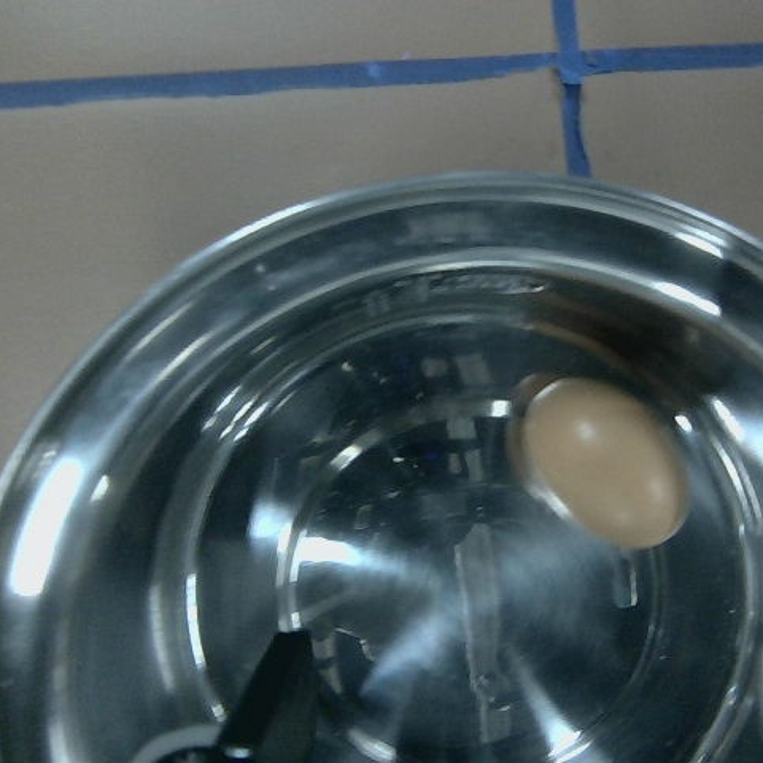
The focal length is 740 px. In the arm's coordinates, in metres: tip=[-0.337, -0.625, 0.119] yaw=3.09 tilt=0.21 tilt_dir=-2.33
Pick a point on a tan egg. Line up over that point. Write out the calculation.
Tan egg: at (598, 453)
Going straight down, the gripper lands at: (473, 564)
Gap right in the image ≈ 0.036 m
Gap up in the image ≈ 0.039 m
Image right, in the arm's axes = (cos(yaw), sin(yaw)) = (cos(3.09), sin(3.09)) = (-0.999, 0.052)
Image up, in the arm's axes = (-sin(yaw), cos(yaw)) = (-0.052, -0.999)
Move = gap right × image right + gap up × image up = 0.036 × (-0.999, 0.052) + 0.039 × (-0.052, -0.999) = (-0.038, -0.037) m
New position = tip + move = (-0.337, -0.625) + (-0.038, -0.037) = (-0.375, -0.662) m
Length of the move = √((-0.038)² + (-0.037)²) = 0.053 m
Already lined up (within 0.02 m)? 0.053 ≥ 0.02, so no
